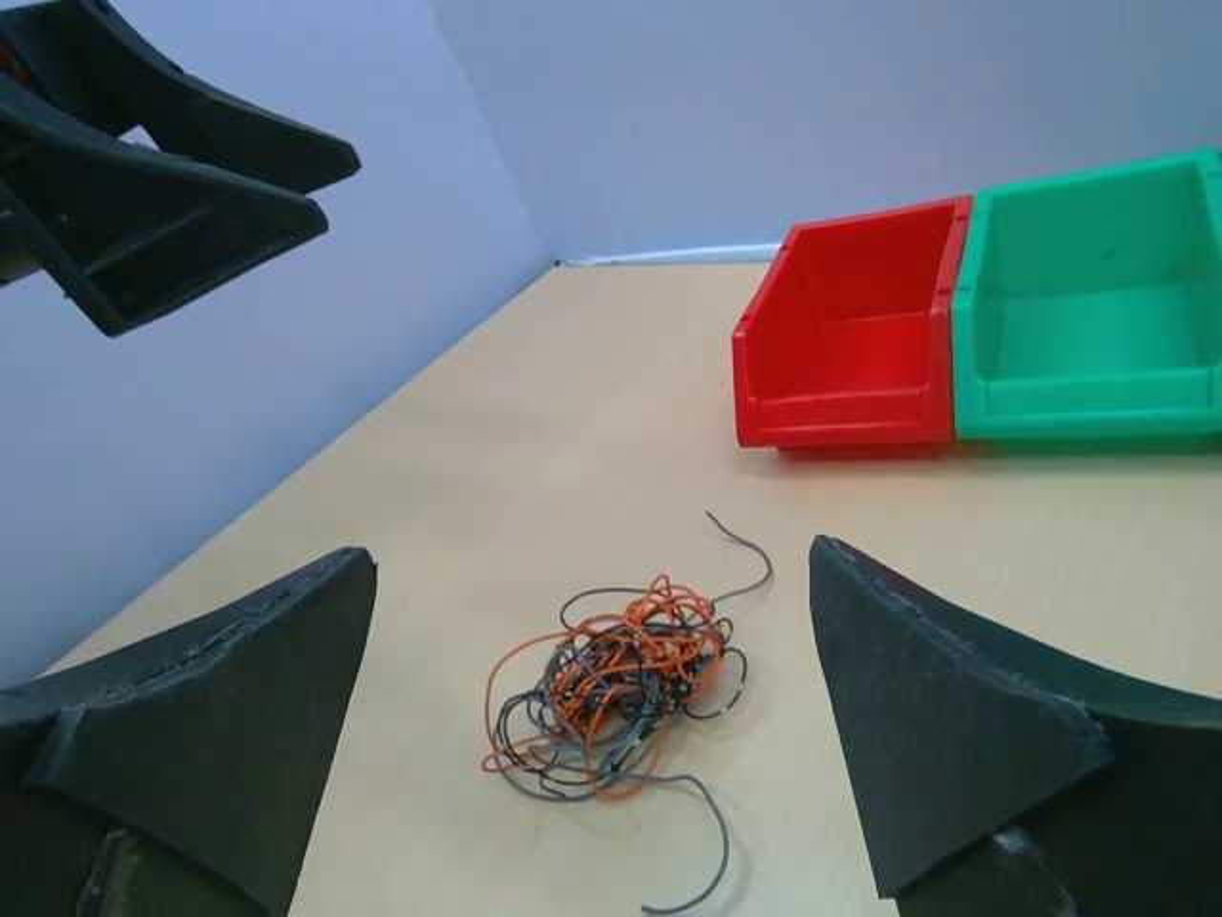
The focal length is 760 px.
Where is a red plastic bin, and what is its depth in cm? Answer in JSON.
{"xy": [842, 335], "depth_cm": 53.8}
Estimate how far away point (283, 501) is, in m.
0.69
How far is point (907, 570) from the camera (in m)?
0.36
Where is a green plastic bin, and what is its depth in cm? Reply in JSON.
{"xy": [1089, 295], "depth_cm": 46.6}
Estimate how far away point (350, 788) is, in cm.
39.1
